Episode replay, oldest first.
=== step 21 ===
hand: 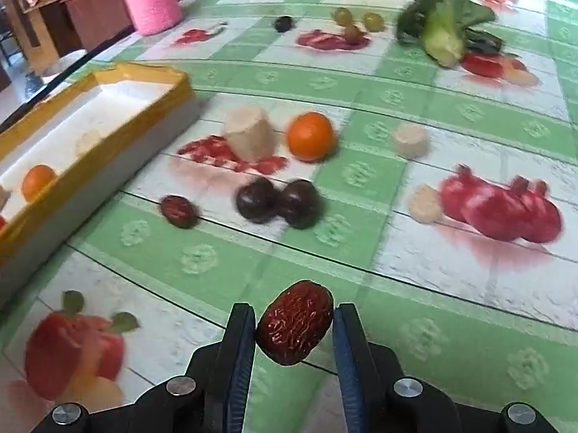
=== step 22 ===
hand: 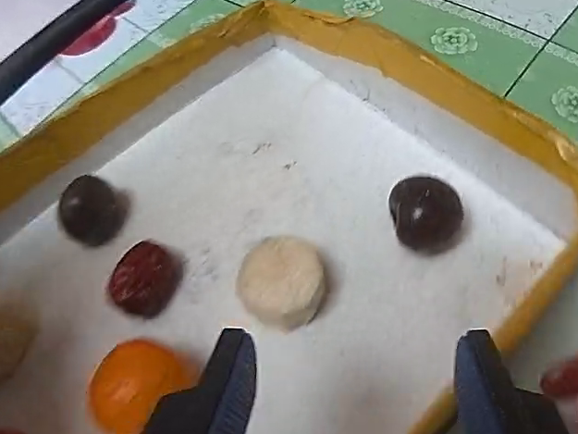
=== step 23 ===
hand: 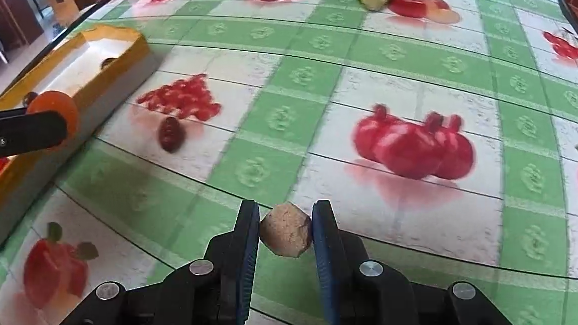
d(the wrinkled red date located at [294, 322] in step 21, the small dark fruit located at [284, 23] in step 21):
0.42 metres
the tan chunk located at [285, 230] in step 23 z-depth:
0.11 metres
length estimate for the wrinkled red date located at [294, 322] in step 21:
0.03 metres
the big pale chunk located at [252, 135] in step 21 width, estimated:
0.03 metres
